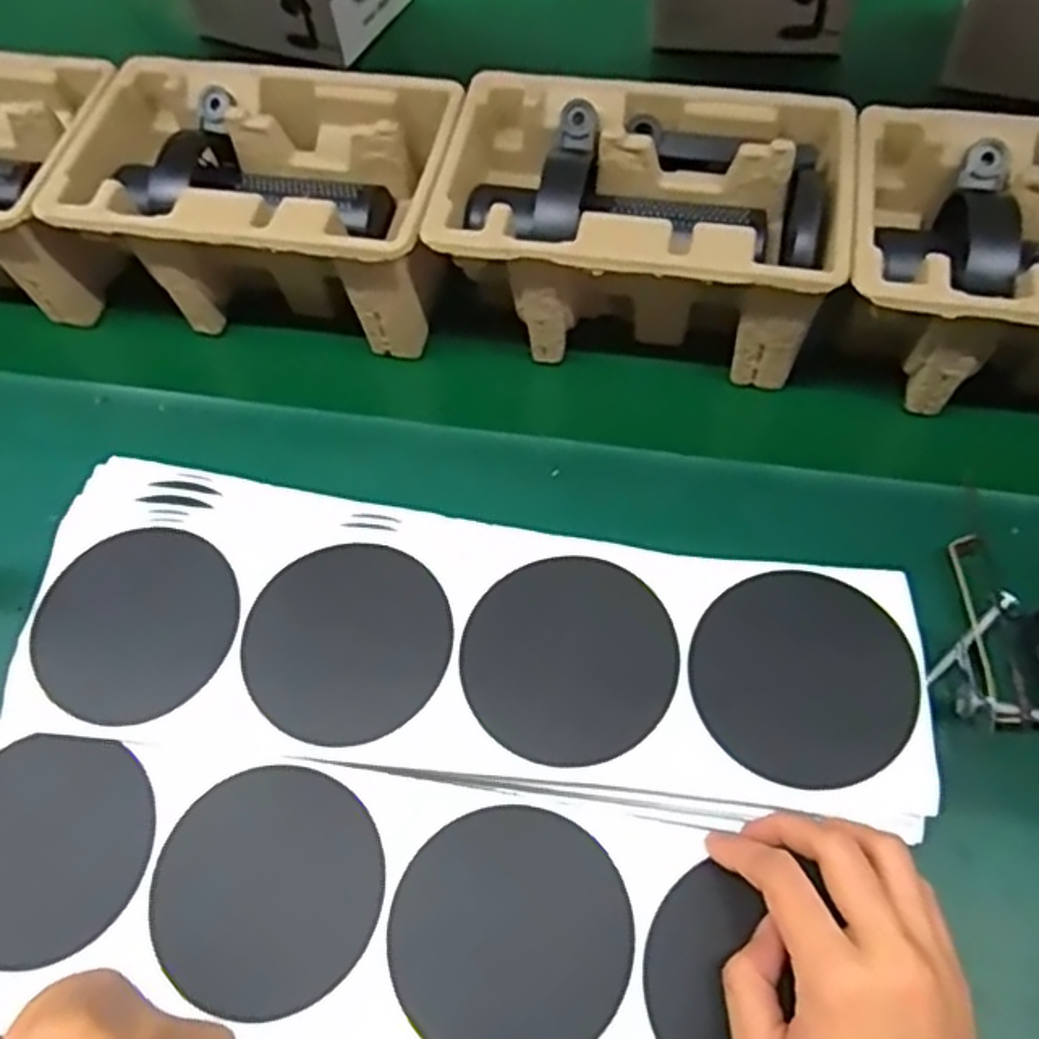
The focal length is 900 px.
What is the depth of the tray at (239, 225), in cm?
57.4
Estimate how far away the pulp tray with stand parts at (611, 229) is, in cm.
54.2
